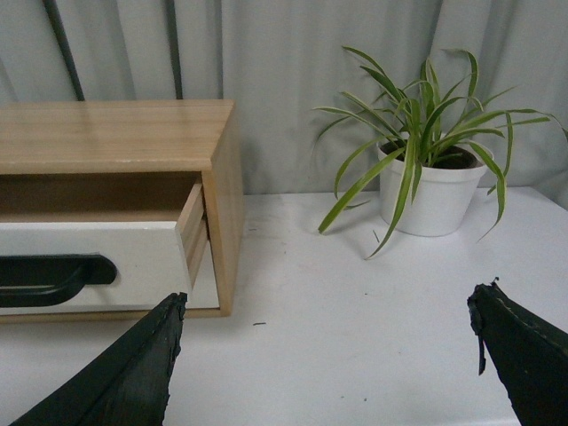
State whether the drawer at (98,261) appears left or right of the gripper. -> Left.
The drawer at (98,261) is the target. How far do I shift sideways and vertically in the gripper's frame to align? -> 147 millimetres to the left / 91 millimetres down.
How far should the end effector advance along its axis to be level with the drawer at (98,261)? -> 135 millimetres.
